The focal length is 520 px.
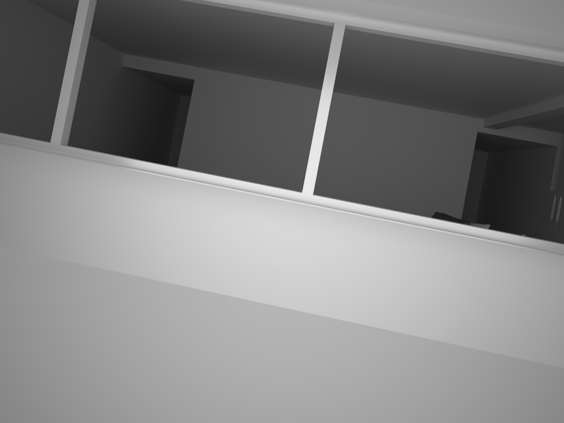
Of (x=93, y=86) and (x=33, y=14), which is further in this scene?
(x=93, y=86)

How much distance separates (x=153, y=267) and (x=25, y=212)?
3.80ft

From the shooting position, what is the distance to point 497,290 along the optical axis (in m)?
4.10

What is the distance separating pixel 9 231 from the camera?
14.4ft

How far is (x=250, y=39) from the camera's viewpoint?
20.5ft

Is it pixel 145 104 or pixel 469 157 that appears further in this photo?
pixel 145 104

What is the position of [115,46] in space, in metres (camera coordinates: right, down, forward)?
(-2.88, -2.84, 8.85)

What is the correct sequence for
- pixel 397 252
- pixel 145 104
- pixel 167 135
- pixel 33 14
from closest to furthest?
pixel 397 252 < pixel 33 14 < pixel 145 104 < pixel 167 135

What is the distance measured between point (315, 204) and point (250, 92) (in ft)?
20.0

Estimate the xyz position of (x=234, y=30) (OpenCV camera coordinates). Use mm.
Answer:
(-554, -2092, 5918)

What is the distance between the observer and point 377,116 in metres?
9.30

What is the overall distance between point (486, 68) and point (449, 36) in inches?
79.5

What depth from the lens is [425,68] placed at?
597 centimetres

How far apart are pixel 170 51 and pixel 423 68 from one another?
167 inches

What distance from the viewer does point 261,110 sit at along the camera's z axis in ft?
31.1

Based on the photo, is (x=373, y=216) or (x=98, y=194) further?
(x=98, y=194)

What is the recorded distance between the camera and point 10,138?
4.00 m

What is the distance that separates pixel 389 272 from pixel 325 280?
0.50 meters

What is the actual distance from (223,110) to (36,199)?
5538mm

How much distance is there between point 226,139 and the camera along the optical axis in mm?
9576

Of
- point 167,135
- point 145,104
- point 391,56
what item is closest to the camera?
point 391,56

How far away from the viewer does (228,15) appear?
17.3 ft

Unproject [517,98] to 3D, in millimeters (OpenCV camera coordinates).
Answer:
(3093, -1471, 6730)
